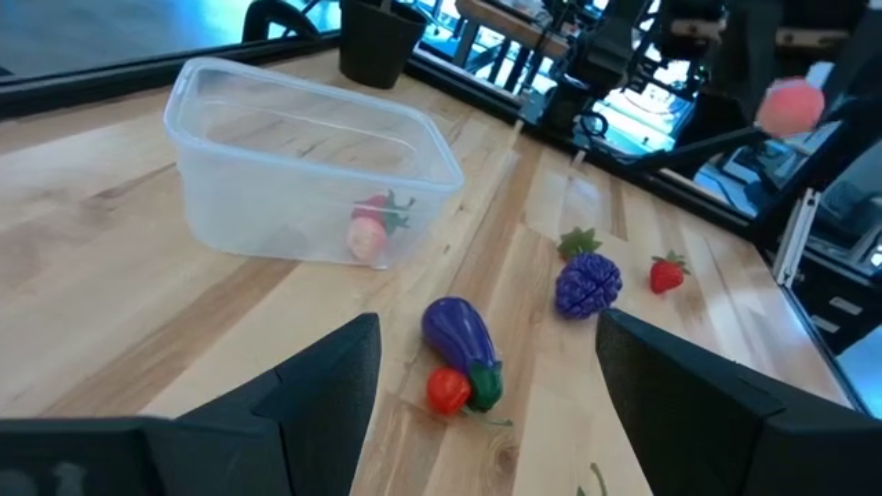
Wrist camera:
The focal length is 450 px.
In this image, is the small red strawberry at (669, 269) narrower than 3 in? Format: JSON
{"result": true}
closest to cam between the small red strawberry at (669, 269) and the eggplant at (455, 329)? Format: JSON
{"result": "eggplant"}
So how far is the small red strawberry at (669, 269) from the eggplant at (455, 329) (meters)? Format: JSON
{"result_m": 0.29}
